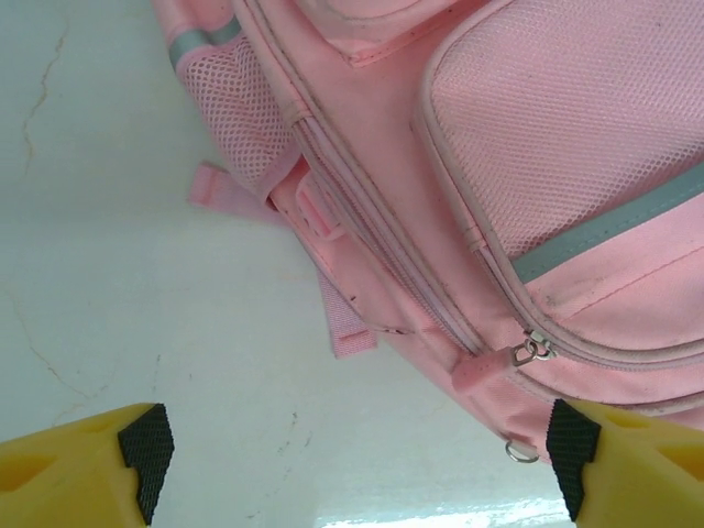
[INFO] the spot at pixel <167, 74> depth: 278 millimeters
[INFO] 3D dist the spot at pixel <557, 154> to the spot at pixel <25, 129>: 312 millimeters
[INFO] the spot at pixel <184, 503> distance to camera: 254 millimeters
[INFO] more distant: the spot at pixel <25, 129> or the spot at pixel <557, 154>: the spot at pixel <25, 129>
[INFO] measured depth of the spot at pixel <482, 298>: 165 millimeters
